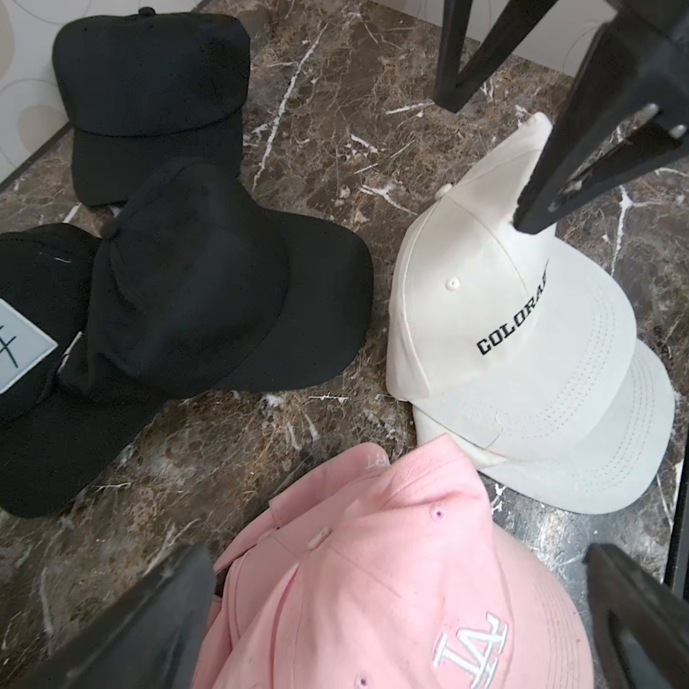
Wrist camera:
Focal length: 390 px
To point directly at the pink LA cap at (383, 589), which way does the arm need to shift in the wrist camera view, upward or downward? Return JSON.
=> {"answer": "down"}
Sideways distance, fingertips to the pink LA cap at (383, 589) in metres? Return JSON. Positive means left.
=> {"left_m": 0.006}
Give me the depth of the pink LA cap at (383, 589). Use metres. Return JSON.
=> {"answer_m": 0.172}
